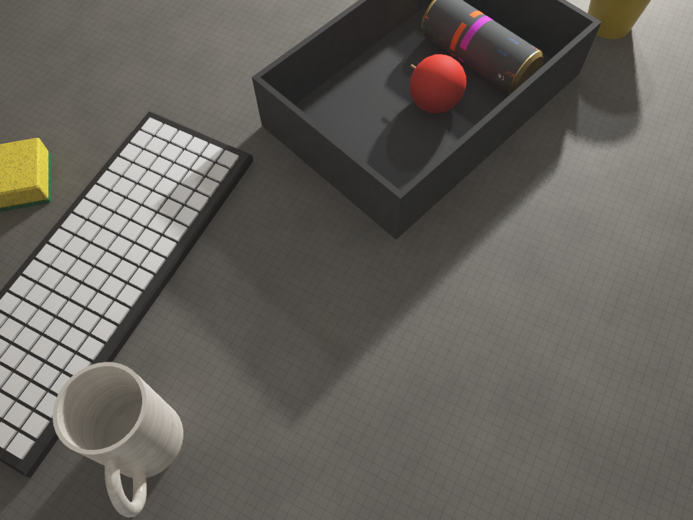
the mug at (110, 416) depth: 54.0 centimeters
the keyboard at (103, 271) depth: 60.6 centimeters
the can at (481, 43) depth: 68.1 centimeters
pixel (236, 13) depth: 77.7 centimeters
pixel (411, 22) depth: 76.1 centimeters
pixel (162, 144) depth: 66.9 centimeters
